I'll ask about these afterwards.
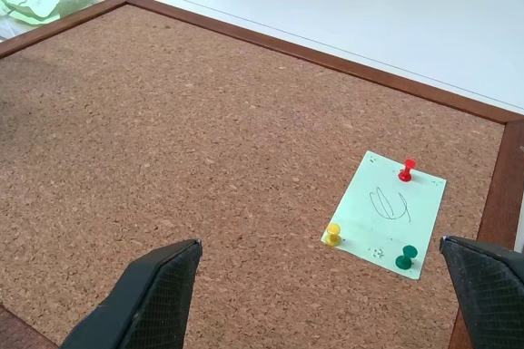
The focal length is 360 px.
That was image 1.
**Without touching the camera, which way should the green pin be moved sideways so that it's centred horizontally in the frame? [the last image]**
Left

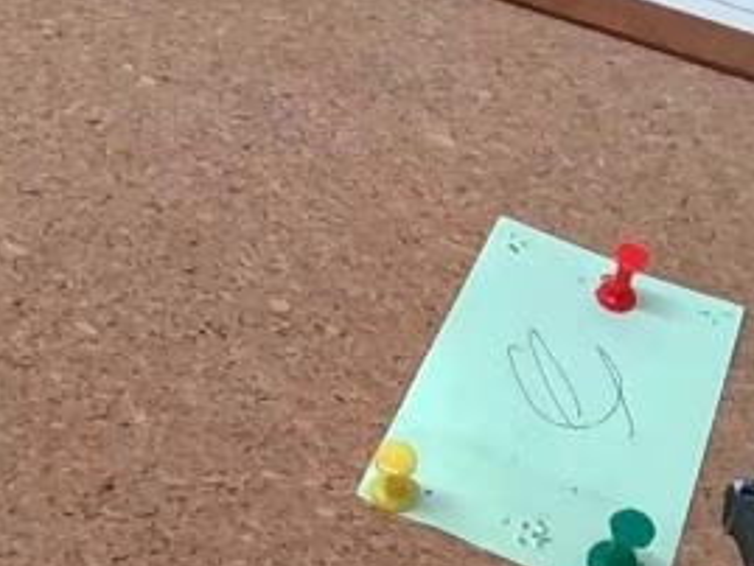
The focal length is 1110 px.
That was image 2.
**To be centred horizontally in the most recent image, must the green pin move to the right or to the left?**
Left

